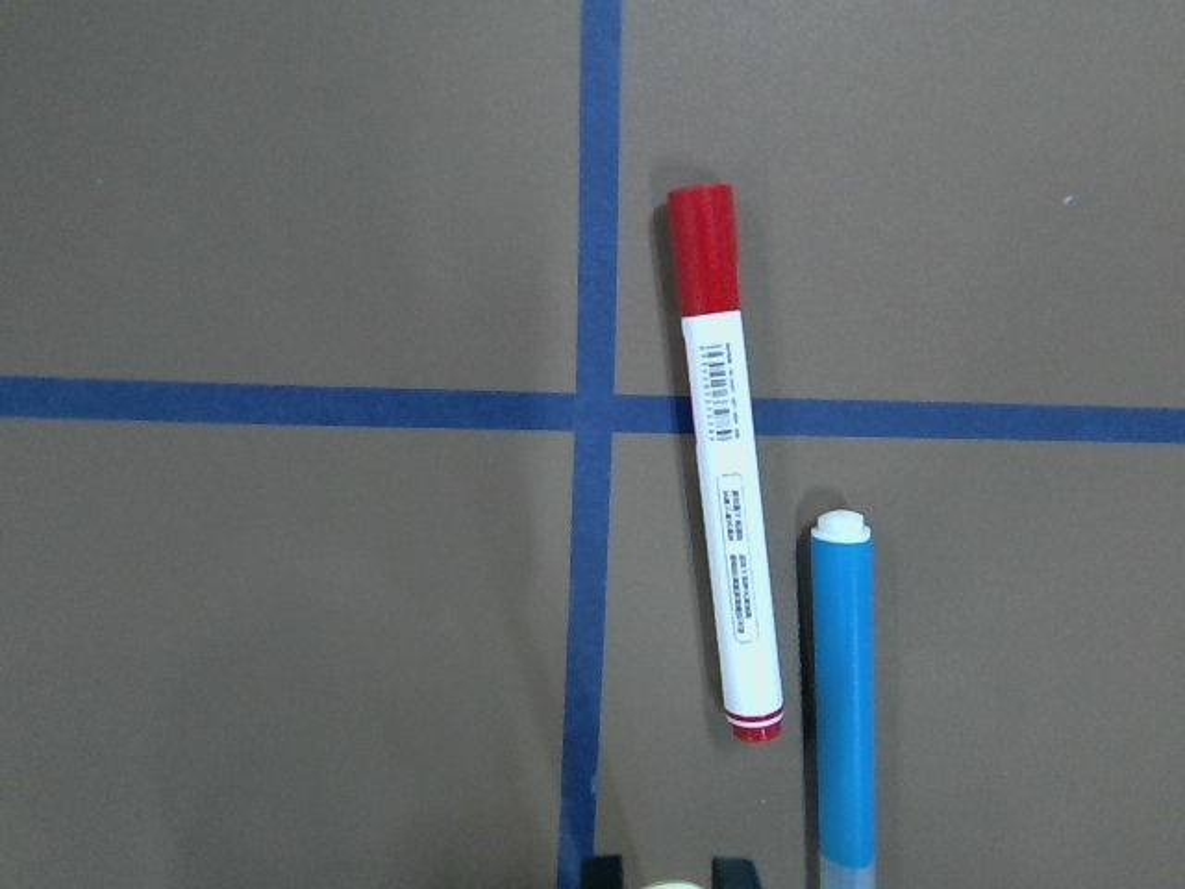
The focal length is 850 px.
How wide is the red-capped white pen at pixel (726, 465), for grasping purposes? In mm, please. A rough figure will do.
15 mm
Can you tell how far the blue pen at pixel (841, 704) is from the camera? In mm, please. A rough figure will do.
227 mm
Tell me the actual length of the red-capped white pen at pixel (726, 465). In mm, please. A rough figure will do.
142 mm
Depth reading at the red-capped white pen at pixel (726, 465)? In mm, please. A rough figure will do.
212 mm
